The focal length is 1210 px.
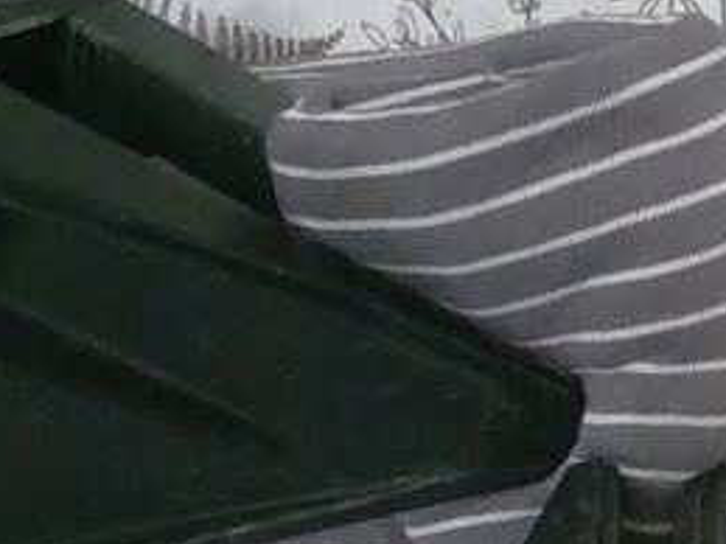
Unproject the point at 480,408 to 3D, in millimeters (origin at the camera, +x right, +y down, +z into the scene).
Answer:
(13, 15, 136)

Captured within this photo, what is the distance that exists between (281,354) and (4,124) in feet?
0.12

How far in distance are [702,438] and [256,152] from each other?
0.07 metres

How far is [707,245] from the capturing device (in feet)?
0.43

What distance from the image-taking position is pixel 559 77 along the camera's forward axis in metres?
0.13

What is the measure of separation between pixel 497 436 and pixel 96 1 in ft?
0.28

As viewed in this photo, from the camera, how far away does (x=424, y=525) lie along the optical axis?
150mm

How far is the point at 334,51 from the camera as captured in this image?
0.655 feet

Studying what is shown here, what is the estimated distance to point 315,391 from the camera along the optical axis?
5.49 inches

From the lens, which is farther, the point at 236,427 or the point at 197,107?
the point at 197,107

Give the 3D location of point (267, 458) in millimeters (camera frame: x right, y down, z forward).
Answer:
(-10, 21, 143)

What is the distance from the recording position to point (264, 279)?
135 mm

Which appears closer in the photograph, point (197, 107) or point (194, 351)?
point (194, 351)

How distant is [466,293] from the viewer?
0.14 meters

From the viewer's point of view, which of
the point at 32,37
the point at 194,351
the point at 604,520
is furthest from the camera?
the point at 32,37

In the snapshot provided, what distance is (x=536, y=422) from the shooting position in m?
0.14

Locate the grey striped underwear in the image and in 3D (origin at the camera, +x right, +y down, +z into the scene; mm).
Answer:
(573, 236), at (23, -4, 132)
